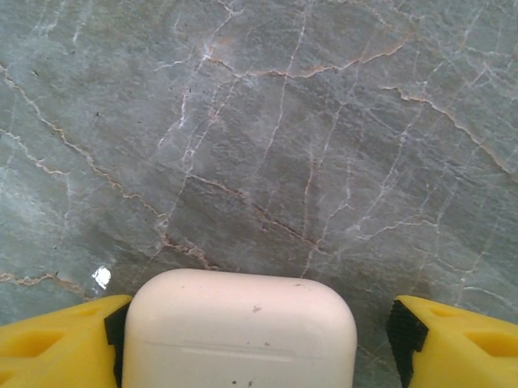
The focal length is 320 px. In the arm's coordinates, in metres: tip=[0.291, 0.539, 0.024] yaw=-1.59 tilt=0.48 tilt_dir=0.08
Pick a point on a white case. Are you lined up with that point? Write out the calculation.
White case: at (239, 310)
Spot straight below the gripper: (263, 310)
Gap right in the picture ≈ -0.004 m
Gap up in the picture ≈ 0.008 m
Picture right, in the arm's axes = (cos(yaw), sin(yaw)) = (cos(-1.59), sin(-1.59)) = (-0.019, -1.000)
Picture up, in the arm's axes = (-sin(yaw), cos(yaw)) = (1.000, -0.019)
Move = gap right × picture right + gap up × picture up = -0.004 × (-0.019, -1.000) + 0.008 × (1.000, -0.019) = (0.008, 0.004) m
Target = tip + move = (0.291, 0.539) + (0.008, 0.004) = (0.299, 0.543) m
Distance to move = √(0.008² + 0.004²) = 0.009 m
Lined up (within 0.02 m)? 0.009 < 0.02, so yes
